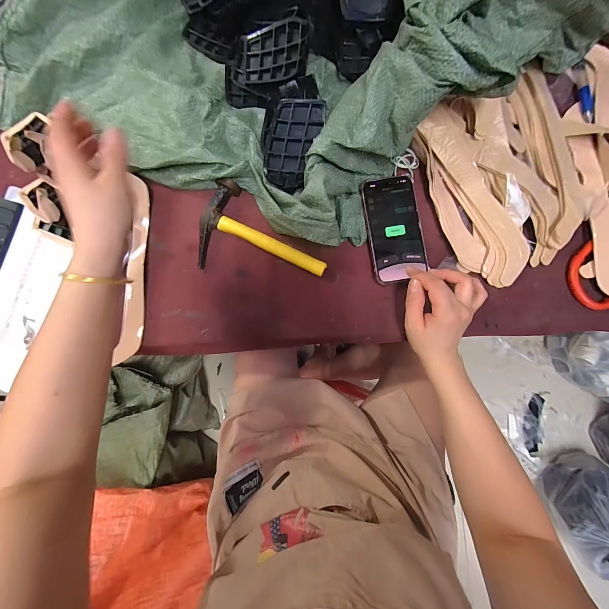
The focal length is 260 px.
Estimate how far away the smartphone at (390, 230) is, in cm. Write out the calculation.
Edges: (384, 178), (404, 280)
Physical span across the view ≈ 14.6 cm
Apparent span = √((404 − 384)² + (280 − 178)²) = 104 px
Distance from the camera = focal length × physical span ÷ apparent span = 260 × 14.6 ÷ 104 = 36.5 cm
